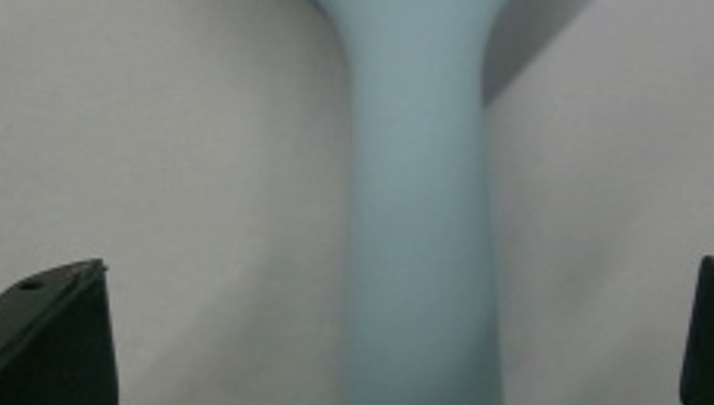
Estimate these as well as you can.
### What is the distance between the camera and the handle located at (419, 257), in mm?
Somewhere near 92 mm.

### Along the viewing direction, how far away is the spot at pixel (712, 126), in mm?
Its depth is about 139 mm.

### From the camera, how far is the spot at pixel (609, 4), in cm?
It's 14.3 cm away.

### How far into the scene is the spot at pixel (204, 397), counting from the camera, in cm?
The camera is 13.5 cm from the spot at pixel (204, 397).

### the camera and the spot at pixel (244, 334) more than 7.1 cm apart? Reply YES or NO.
YES

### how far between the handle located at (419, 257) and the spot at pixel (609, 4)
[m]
0.082 m or so.

